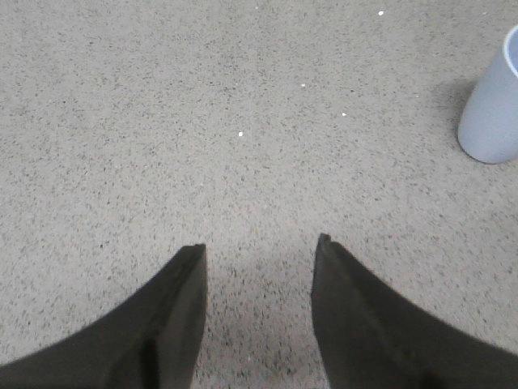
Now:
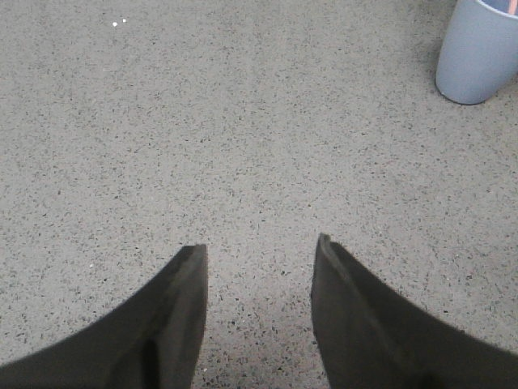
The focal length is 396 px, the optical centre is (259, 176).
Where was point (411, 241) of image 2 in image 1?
hidden
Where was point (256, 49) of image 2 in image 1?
[261, 90]
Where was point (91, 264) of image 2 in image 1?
hidden
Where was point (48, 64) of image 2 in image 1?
[36, 109]
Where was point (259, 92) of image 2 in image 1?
[264, 146]
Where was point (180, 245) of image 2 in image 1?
hidden
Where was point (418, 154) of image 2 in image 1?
[435, 226]
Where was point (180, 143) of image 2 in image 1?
[178, 210]
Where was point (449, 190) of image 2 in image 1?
[467, 272]
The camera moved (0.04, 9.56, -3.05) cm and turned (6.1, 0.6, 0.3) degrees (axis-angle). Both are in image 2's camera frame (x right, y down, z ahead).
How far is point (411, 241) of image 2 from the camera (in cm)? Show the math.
In image 1: hidden, so can't triangulate
Depth by eye ≈ 31.3 cm
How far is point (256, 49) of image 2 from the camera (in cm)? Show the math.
In image 1: (261, 90)
Lens distortion: small
Without the rotation = (261, 90) rotated by (-6.1, -0.6, -0.3) degrees = (257, 133)
Disparity in y = 133 - 49 = 84 px
Pixels from centre = 133 - 176 = -43 px
Depth = (focal length × move down - pixels from centre × move ahead) / disparity = (396 × 9.56 - (-43) × (-3.05)) / 84 = (3785.76 - 131.15) / 84 = 3654.61 / 84 = 43.5 cm
